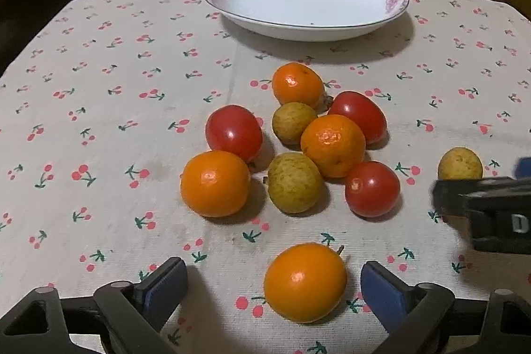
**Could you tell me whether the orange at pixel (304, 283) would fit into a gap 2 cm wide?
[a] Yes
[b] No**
[b] No

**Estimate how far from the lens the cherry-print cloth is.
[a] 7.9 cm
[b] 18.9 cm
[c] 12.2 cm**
[b] 18.9 cm

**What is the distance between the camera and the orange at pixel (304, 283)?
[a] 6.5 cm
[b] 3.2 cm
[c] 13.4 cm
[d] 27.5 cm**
[c] 13.4 cm

